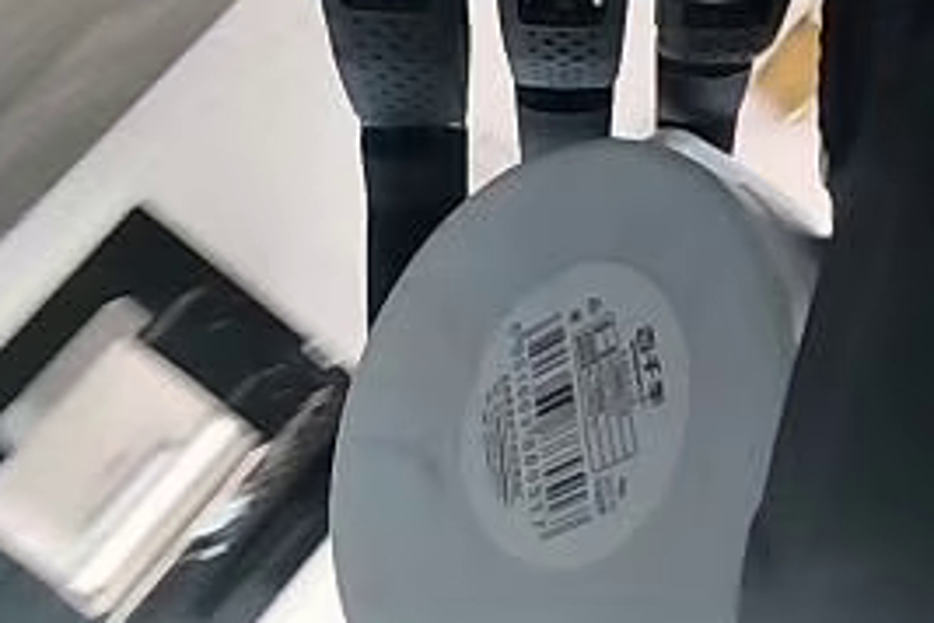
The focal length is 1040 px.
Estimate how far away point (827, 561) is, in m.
0.06
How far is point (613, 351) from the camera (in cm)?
11.0
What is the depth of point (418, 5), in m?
0.13
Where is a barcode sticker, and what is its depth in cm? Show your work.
Position in the image: (575, 418)
Endpoints: (575, 271), (575, 565)
Span in the image = 565 - 271 = 294 px
Actual span ≈ 3.1 cm
Depth = focal length × actual span / span in the image = 1040 × 3.1 / 294 = 11.0 cm
